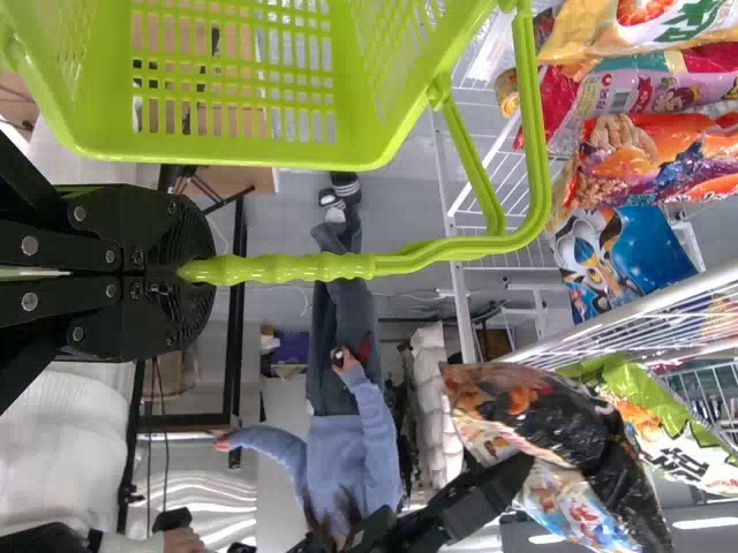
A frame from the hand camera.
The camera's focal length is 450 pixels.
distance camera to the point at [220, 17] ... 13.9 in
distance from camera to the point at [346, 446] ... 61.5 in
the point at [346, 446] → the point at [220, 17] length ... 57.2 in
